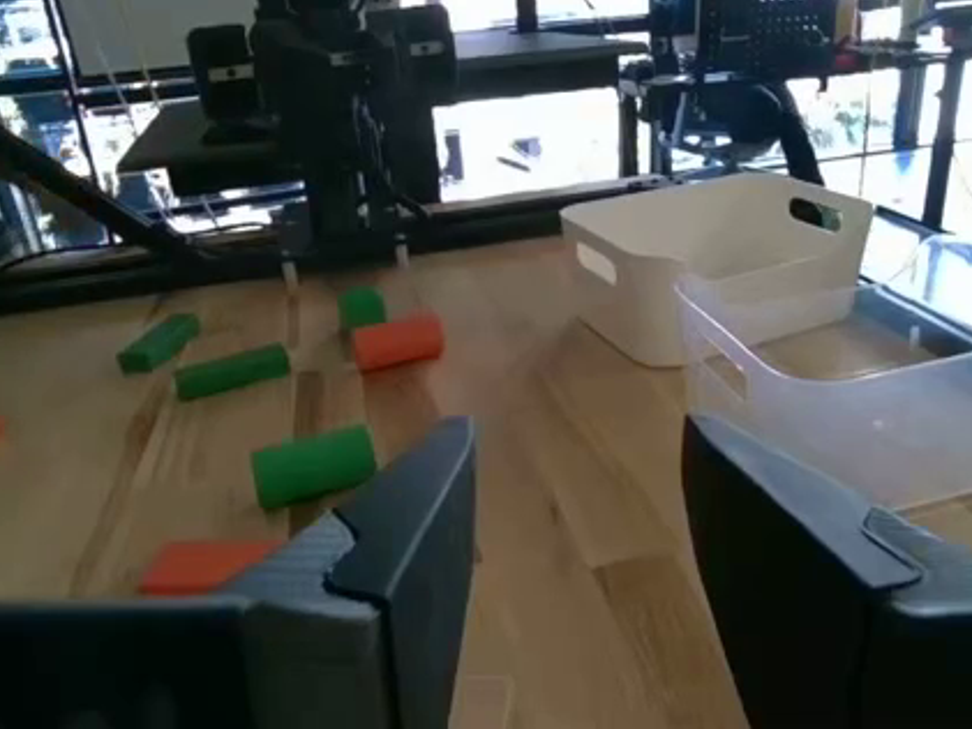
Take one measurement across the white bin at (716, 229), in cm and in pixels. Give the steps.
Real size ≈ 20.6 cm
Edges: (577, 294), (863, 241)
Size in pixels = √((863 − 577)² + (294 − 241)²) = 291 px
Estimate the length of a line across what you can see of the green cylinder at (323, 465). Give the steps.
Real size ≈ 6.0 cm
Edges: (256, 482), (372, 453)
Size in pixels = √((372 − 256)² + (482 − 453)²) = 120 px
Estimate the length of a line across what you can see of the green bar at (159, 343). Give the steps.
Real size ≈ 7.3 cm
Edges: (122, 369), (197, 319)
Size in pixels = √((197 − 122)² + (369 − 319)²) = 90 px
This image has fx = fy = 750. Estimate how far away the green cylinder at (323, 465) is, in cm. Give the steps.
Depth = focal length × real size ÷ size in pixels = 750 × 6.0 ÷ 120 = 37.5 cm
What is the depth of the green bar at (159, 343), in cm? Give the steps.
Depth = focal length × real size ÷ size in pixels = 750 × 7.3 ÷ 90 = 60.8 cm
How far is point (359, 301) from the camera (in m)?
0.62
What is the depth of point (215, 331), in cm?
60.9
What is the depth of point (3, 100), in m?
3.08
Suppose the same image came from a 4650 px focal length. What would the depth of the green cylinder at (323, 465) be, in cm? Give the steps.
Depth = focal length × real size ÷ size in pixels = 4650 × 6.0 ÷ 120 = 232.5 cm
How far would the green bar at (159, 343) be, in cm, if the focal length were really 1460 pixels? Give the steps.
Depth = focal length × real size ÷ size in pixels = 1460 × 7.3 ÷ 90 = 118.4 cm
